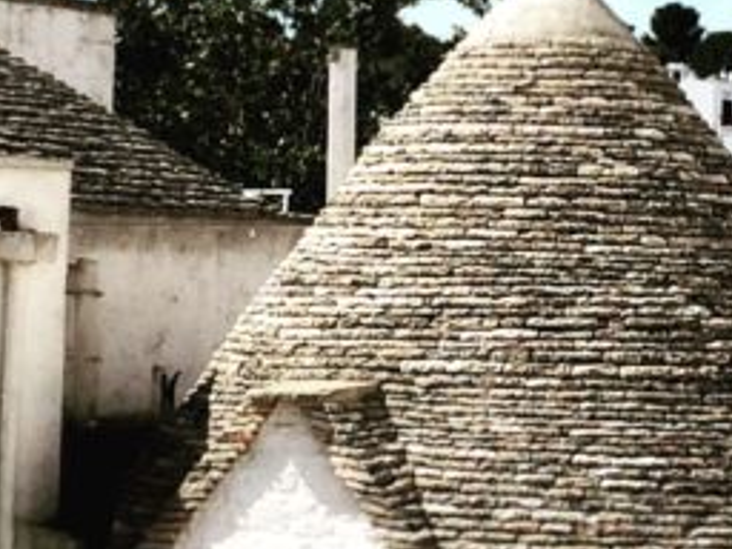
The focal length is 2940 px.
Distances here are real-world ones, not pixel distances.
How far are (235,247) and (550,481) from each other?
20.3 ft

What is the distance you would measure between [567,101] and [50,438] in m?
4.10

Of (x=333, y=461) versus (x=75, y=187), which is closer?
(x=333, y=461)

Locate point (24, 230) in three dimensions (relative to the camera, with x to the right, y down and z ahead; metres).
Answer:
(-2.20, -0.28, 19.07)

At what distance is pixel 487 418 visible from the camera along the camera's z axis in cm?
1792

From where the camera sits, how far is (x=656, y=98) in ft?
64.2

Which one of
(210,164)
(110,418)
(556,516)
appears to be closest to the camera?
(556,516)

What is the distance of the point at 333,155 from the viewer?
25728 mm

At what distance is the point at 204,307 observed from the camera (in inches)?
903

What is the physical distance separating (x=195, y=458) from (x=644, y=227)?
10.6 feet

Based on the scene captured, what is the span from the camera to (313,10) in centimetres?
4244

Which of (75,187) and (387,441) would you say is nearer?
(387,441)

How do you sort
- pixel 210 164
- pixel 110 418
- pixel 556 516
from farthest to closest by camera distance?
pixel 210 164, pixel 110 418, pixel 556 516

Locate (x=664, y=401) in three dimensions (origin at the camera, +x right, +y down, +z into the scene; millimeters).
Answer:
(1810, 770, 17773)

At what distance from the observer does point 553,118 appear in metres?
19.3

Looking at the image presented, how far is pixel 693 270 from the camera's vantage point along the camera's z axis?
18.5 meters

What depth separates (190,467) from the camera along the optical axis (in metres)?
18.9

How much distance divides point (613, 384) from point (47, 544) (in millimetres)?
3979

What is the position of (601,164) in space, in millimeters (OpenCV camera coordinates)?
(1523, -711, 19002)

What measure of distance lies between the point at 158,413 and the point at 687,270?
5.20 m

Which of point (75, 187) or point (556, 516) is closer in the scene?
point (556, 516)

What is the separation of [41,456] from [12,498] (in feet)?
1.43

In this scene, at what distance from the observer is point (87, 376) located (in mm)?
21516
